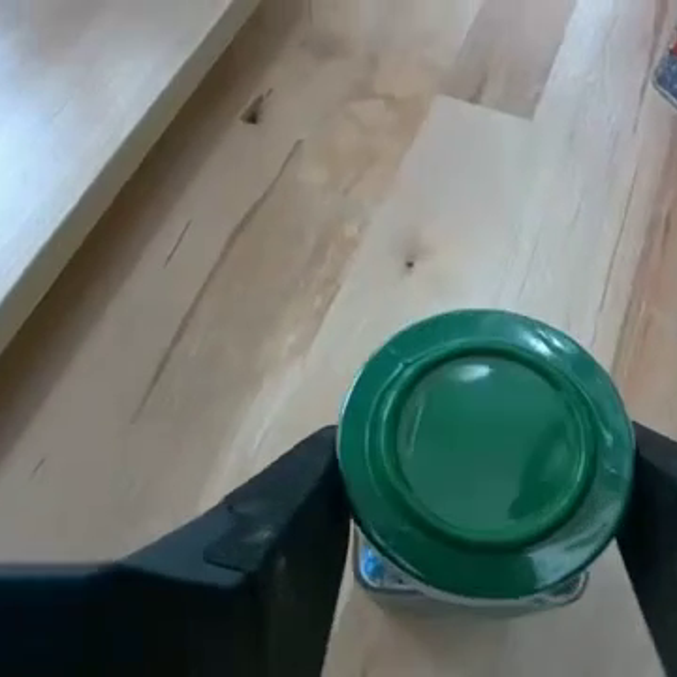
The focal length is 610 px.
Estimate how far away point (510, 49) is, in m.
0.29
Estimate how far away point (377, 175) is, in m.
0.25
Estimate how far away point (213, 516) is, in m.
0.07
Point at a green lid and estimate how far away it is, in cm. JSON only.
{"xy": [486, 444], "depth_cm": 8.8}
